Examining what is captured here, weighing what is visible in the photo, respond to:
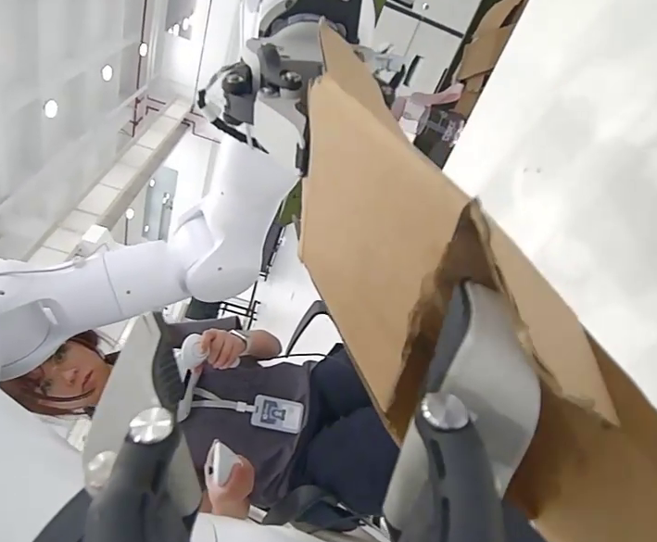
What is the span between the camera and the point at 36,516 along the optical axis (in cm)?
33.0

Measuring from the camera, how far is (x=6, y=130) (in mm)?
4971

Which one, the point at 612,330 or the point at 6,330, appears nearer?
the point at 612,330

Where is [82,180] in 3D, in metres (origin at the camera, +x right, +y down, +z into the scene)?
(-3.536, -1.325, 6.172)

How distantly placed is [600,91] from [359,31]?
221 mm

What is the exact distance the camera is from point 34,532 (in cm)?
32.2

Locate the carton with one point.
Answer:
(381, 238)

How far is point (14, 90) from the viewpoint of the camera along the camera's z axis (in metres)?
4.922

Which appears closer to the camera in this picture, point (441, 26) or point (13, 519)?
point (13, 519)

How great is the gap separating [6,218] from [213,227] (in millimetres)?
6144

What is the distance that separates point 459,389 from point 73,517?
0.244 ft

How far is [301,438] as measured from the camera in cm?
88.5

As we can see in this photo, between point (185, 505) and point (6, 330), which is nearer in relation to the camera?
point (185, 505)

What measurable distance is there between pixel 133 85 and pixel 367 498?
7738 millimetres

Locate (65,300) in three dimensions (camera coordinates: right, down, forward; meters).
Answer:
(-0.312, 0.032, 0.500)

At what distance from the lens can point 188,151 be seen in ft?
21.375

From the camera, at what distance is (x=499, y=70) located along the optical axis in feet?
1.822

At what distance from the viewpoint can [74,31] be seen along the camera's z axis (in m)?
5.547
